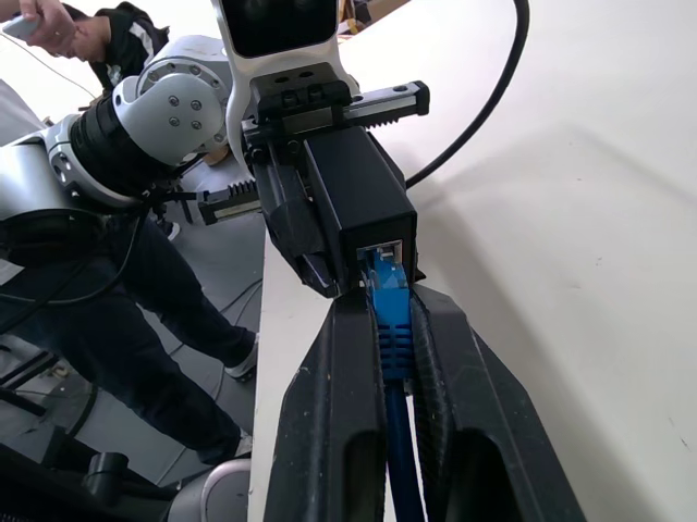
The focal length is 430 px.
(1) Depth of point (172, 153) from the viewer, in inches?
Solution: 9.8 inches
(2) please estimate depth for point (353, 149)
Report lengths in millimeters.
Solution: 132 millimeters
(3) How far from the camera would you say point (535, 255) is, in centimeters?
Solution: 21.3 centimeters
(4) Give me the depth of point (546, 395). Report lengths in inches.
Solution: 6.6 inches
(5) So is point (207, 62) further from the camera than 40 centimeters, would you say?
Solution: nope
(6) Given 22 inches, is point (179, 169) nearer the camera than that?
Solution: yep
